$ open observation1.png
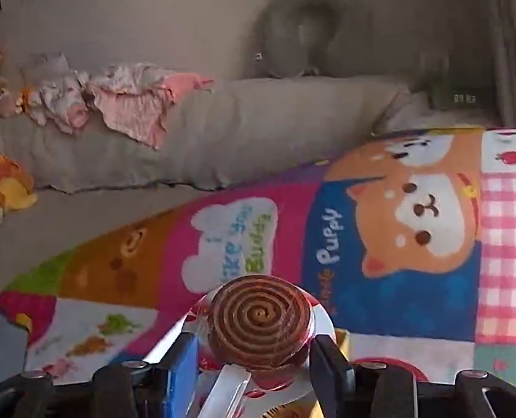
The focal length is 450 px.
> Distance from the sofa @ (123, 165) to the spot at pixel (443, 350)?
117.9 cm
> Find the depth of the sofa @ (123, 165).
139.9 cm
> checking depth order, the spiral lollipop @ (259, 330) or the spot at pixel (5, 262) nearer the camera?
The spiral lollipop @ (259, 330)
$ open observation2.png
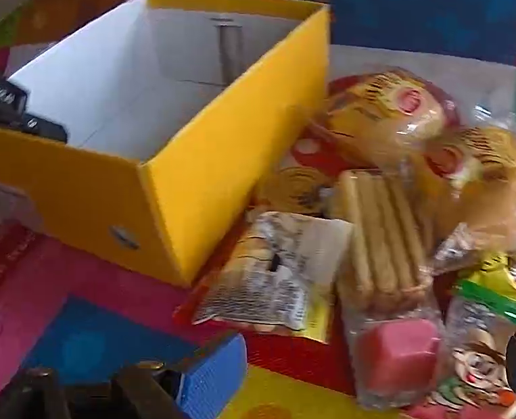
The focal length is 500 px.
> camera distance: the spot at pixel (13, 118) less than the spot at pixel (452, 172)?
No
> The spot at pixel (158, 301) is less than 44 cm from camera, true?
Yes
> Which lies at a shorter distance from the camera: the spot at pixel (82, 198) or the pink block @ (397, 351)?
The pink block @ (397, 351)
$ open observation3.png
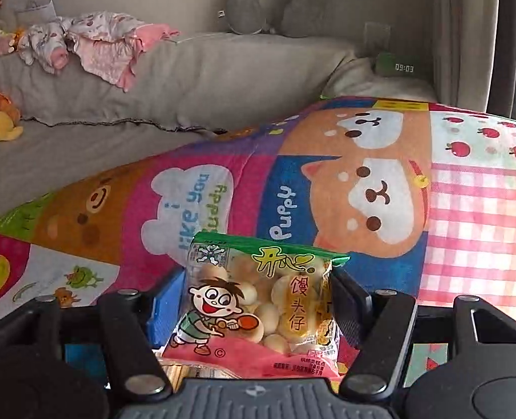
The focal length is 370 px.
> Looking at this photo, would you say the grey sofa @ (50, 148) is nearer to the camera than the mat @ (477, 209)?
No
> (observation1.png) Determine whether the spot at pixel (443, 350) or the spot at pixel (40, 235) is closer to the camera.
The spot at pixel (443, 350)
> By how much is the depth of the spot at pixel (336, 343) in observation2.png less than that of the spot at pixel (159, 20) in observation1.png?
121.8 cm
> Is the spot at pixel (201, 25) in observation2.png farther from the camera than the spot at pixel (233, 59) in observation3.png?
No
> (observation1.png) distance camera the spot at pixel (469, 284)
43.7 cm
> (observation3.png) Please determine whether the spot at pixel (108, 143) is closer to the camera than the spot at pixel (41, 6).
Yes
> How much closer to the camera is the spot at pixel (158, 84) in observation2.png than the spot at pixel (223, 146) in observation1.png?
82.3 cm
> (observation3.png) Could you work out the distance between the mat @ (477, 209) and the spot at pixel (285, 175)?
23.6 cm
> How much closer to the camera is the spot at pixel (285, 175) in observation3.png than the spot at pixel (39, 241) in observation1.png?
67.1 cm
